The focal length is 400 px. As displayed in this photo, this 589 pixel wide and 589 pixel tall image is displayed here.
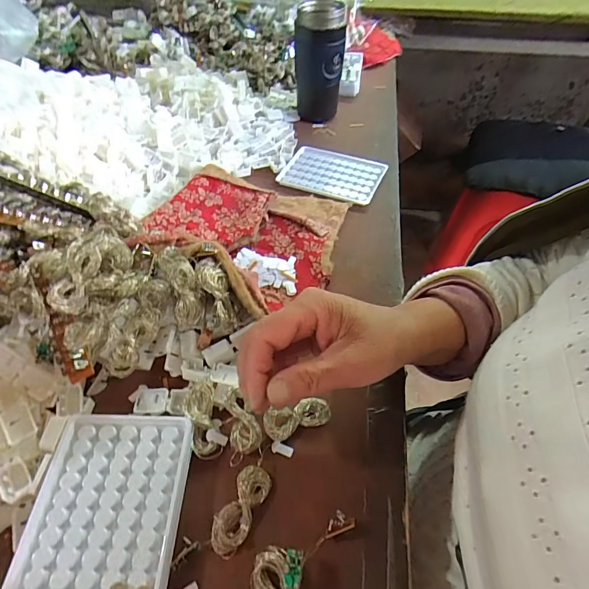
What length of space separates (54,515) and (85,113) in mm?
472

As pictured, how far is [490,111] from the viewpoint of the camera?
174.6cm

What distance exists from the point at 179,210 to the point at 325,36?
33.3cm

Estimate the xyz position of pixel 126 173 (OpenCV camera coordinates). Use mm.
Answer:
(-208, -149, 494)

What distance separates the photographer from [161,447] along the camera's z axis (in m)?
0.291

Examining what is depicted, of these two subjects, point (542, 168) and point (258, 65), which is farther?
point (542, 168)

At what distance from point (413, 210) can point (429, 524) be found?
1432 millimetres

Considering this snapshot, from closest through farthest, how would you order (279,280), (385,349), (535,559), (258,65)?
1. (535,559)
2. (385,349)
3. (279,280)
4. (258,65)

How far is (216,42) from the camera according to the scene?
0.760 metres

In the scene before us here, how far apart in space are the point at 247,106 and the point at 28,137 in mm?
309

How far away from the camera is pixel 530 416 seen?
0.216 m

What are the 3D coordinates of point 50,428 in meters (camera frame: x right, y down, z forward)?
(-0.184, 0.101, 0.294)

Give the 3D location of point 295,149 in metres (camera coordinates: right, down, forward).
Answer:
(0.000, -0.210, 0.586)

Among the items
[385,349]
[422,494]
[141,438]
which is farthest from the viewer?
[422,494]

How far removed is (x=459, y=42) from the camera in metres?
1.080

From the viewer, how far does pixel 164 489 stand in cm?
27.2

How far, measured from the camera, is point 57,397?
0.315m

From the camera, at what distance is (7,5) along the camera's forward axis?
59.6cm

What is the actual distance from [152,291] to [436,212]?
1474 mm

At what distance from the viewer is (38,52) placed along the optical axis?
26.85 inches

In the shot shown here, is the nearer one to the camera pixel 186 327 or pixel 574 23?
pixel 186 327

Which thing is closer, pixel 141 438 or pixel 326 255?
pixel 141 438

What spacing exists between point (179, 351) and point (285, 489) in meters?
0.149
